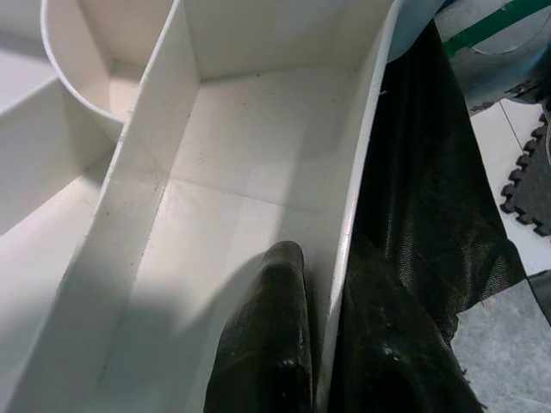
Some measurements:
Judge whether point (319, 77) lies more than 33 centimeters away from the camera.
nope
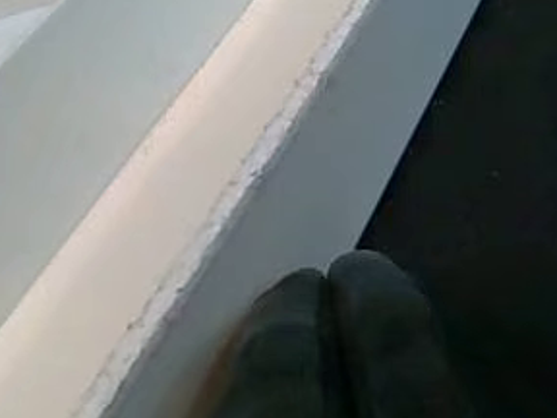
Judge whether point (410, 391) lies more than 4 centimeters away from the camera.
yep
